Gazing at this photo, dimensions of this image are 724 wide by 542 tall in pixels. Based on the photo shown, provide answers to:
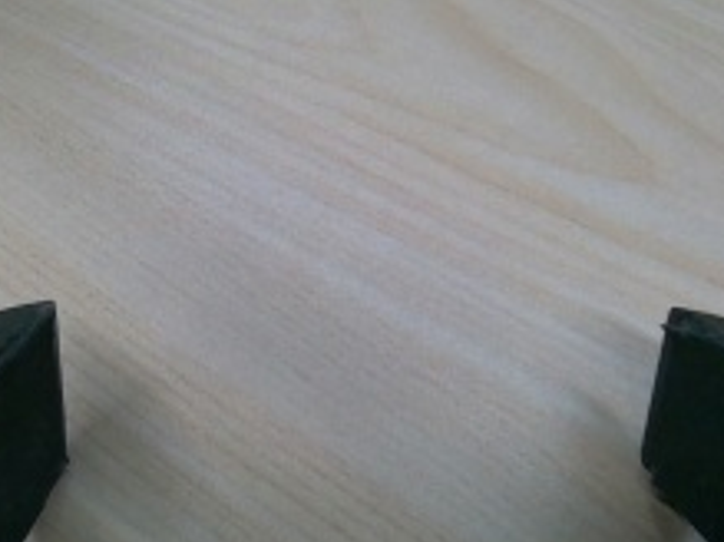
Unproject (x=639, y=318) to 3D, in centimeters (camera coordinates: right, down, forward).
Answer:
(4.2, 0.8, 11.6)

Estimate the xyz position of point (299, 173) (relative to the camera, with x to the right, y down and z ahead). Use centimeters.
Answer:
(-1.1, -1.7, 12.5)

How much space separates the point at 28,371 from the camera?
72mm

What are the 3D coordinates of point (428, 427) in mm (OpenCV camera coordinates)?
(9, 22, 104)

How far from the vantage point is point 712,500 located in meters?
0.080

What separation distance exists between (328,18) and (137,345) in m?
0.078

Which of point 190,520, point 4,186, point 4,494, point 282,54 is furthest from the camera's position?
point 282,54

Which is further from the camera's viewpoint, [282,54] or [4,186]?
[282,54]

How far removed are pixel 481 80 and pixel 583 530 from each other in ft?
0.268

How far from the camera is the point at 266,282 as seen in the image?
4.45 inches

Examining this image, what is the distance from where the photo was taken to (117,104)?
12.9 cm

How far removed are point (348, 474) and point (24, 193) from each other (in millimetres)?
72

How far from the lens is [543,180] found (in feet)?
0.422

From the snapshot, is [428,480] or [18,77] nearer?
[428,480]

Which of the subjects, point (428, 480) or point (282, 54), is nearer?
point (428, 480)

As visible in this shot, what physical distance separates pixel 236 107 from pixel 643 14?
85mm

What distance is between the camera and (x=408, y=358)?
0.109m

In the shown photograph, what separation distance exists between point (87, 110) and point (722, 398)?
0.358ft

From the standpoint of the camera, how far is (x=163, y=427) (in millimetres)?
99

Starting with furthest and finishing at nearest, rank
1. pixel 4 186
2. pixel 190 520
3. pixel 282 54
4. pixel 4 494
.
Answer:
pixel 282 54, pixel 4 186, pixel 190 520, pixel 4 494

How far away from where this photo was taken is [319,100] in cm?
13.3

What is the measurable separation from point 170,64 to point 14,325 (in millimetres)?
76

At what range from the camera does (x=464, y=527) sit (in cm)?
9.7
